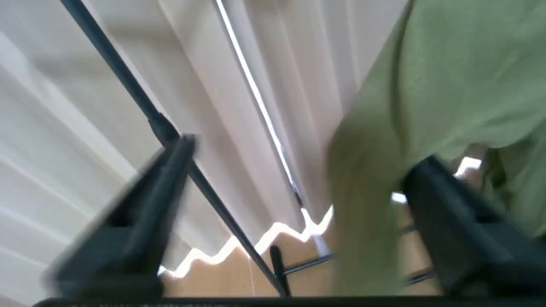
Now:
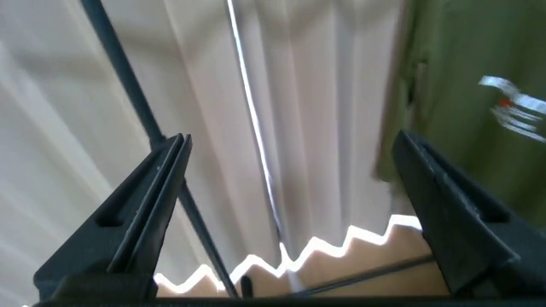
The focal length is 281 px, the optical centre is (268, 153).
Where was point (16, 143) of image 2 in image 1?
[51, 141]
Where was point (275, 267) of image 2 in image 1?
[301, 232]
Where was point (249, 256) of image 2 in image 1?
[275, 223]
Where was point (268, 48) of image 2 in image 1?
[256, 19]
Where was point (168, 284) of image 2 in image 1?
[203, 256]
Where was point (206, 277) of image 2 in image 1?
[237, 248]
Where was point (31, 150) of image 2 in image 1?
[64, 146]
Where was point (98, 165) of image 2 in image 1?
[121, 152]
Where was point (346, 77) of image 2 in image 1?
[341, 37]
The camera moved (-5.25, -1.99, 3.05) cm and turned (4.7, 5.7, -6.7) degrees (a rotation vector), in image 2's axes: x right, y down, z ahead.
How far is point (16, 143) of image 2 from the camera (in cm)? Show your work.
Same point in image 1: (51, 141)
Lens distortion: small
With the camera's turn undone = (51, 141) rotated by (-4.7, -5.7, 6.7) degrees = (5, 135)
Disparity in x = 5 - 16 = -11 px
Pixels from centre = 5 - 268 = -263 px
Depth = (focal length * move right - pixels from centre * move ahead) / disparity = (281 * (-5.25) - (-263) * 3.05) / (-11) = (-1475.25 - (-802.15)) / (-11) = -673.1 / (-11) = 61.2 cm
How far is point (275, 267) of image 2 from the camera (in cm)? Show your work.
Same point in image 1: (301, 232)
Lens distortion: small
With the camera's turn undone = (301, 232) rotated by (-4.7, -5.7, 6.7) degrees = (262, 259)
Disparity in x = 262 - 275 = -13 px
Pixels from centre = 262 - 268 = -6 px
Depth = (focal length * move right - pixels from centre * move ahead) / disparity = (281 * (-5.25) - (-6) * 3.05) / (-13) = (-1475.25 - (-18.3)) / (-13) = -1456.95 / (-13) = 112.1 cm
